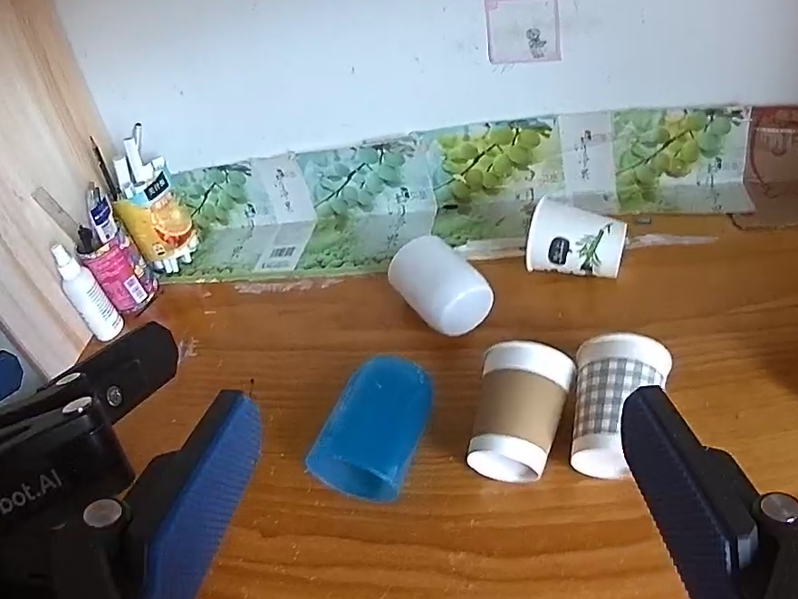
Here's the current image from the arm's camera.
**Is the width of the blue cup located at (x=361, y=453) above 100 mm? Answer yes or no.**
No.

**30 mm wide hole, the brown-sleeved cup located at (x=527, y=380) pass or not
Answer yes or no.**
No.

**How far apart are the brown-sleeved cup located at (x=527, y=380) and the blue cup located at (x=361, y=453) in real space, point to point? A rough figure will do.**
About 123 mm.

